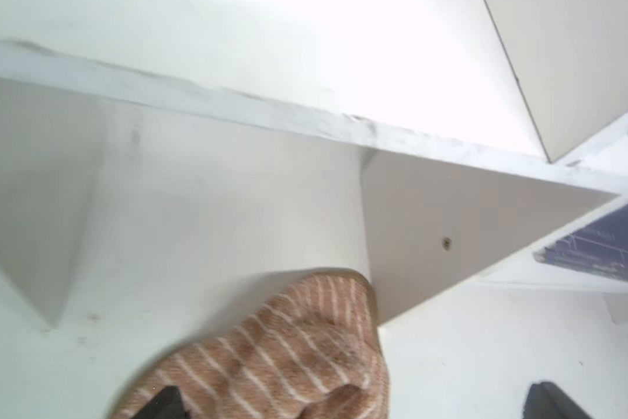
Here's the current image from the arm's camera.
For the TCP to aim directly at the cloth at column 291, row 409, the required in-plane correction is 4 cm to the left and 14 cm down.
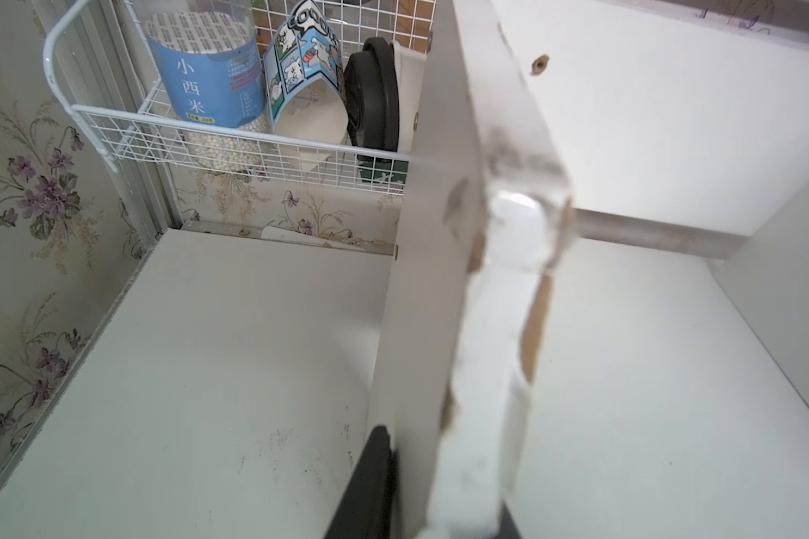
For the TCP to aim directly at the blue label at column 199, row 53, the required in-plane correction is 13 cm to the left and 8 cm up.
